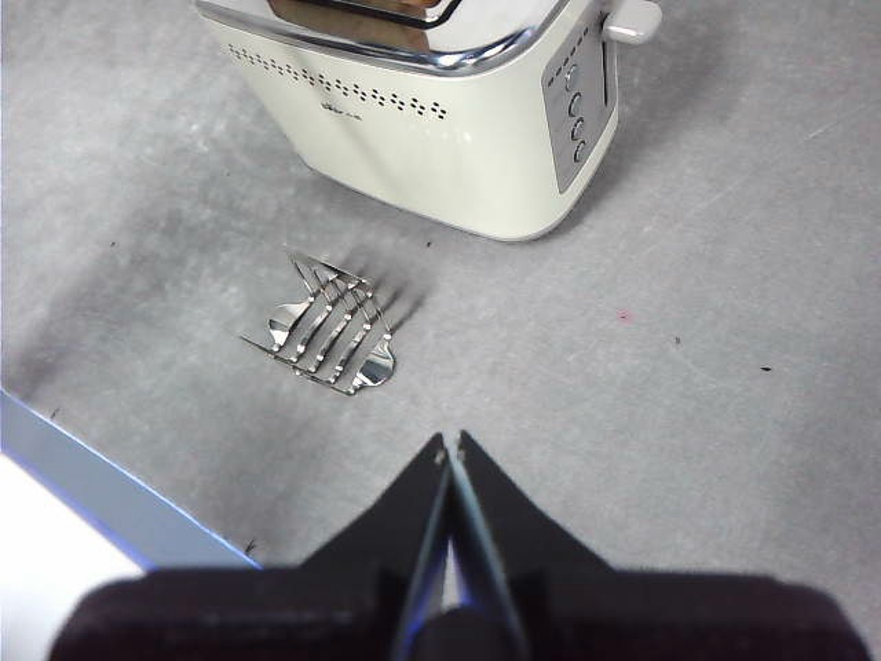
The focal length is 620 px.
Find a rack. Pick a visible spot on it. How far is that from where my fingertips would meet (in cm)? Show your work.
Where the fingertips would meet: at (456, 477), depth ≈ 12.3 cm
Rack: at (329, 338), depth ≈ 46.2 cm
Forward = object depth − fingertip depth = 46.2 − 12.3 = 33.9 cm
Right of the fingertips ≈ -9.2 cm
Down from the fingertips ≈ -2.3 cm
Straight-line distance = √(forward² + right² + down²) = √(33.9² + (-9.2)² + (-2.3)²) = 35.2 cm
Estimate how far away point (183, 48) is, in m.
0.65
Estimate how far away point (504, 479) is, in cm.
10.6
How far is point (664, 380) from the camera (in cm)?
39.0
